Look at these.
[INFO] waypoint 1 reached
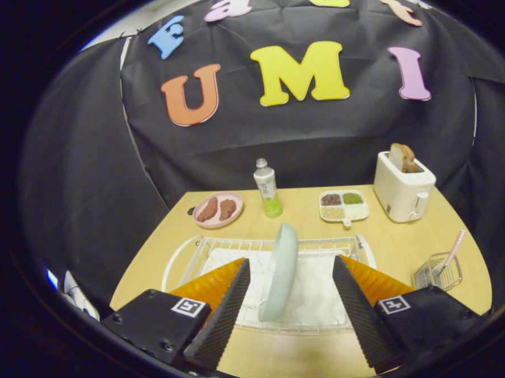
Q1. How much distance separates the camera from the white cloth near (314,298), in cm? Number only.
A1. 29.9

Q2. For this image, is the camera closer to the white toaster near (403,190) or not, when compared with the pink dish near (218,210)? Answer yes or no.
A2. Yes.

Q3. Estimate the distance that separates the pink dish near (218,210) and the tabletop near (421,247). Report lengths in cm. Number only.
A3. 69.1

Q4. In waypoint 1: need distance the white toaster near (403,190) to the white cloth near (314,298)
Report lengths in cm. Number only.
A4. 38.1

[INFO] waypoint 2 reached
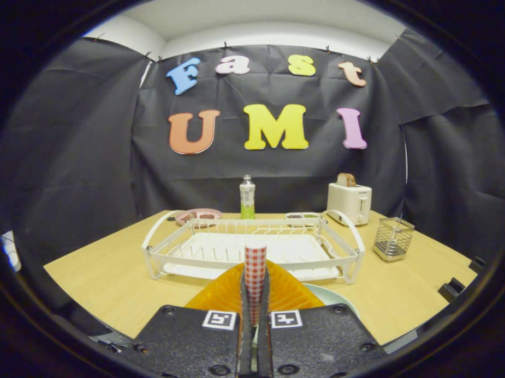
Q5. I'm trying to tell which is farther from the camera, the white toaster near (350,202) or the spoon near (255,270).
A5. white toaster

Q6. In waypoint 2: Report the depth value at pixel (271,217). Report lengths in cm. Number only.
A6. 78.4

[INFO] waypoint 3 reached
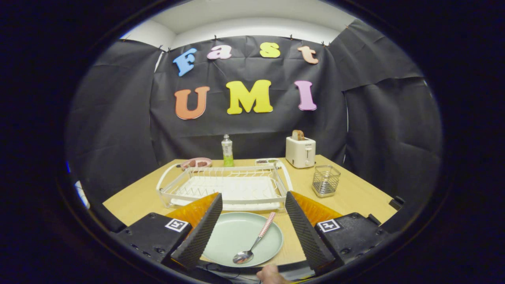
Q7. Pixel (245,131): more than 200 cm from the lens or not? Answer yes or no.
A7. No.

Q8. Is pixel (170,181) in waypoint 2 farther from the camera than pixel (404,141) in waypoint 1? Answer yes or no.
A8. Yes.

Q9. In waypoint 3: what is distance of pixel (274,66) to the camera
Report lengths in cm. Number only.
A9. 87.3

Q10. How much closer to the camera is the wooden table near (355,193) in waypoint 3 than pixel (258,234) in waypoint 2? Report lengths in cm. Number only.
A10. 21.6

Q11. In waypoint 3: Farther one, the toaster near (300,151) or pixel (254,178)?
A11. toaster near (300,151)

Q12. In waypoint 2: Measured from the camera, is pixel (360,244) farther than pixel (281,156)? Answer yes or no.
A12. No.

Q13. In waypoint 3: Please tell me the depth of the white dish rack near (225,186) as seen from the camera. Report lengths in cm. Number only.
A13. 46.3

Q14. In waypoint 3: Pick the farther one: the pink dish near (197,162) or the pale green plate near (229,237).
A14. pink dish

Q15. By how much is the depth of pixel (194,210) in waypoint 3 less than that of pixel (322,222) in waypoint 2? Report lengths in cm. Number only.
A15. 37.2

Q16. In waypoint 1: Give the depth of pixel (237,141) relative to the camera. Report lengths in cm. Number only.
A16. 74.7

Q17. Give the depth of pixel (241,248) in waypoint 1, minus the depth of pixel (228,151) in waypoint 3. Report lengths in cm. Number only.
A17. -21.9

